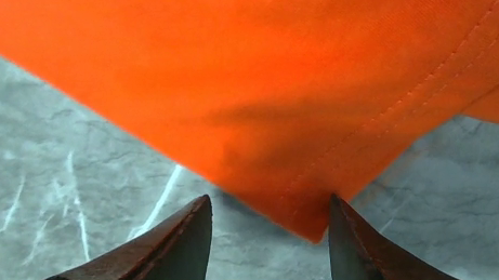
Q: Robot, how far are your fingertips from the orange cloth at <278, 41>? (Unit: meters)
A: Around 0.057 meters to the orange cloth at <278, 41>.
